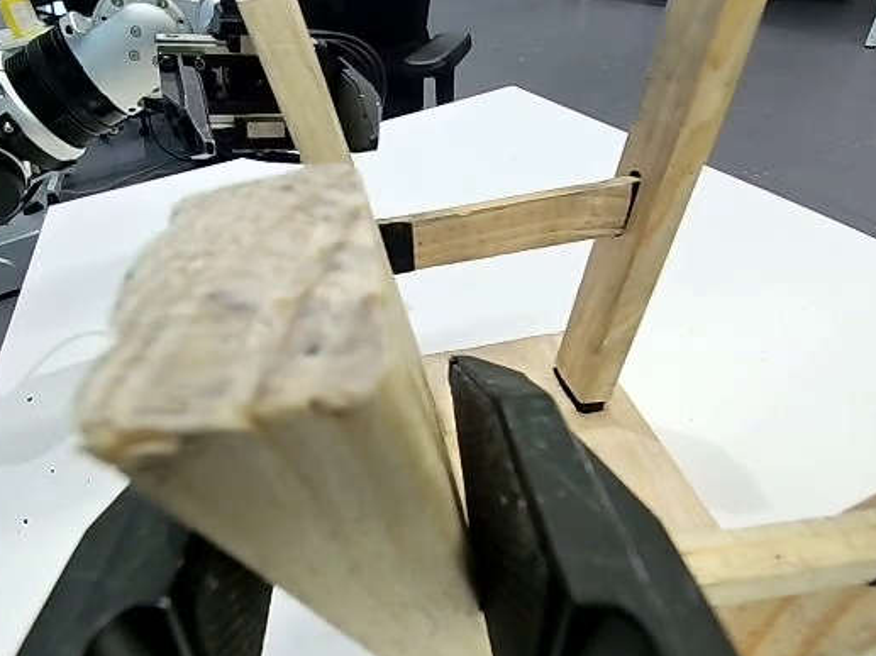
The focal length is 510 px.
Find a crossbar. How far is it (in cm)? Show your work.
Pixel: (519, 222)
Opposite edges: (507, 198), (516, 251)
Apparent size = √((516 − 507)² + (251 − 198)²) = 54 px
Physical size ≈ 2.1 cm
Depth = focal length × physical size / apparent size = 510 × 2.1 / 54 = 19.8 cm
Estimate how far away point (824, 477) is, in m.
0.264
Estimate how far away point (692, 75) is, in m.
0.178
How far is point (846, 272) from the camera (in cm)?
37.3
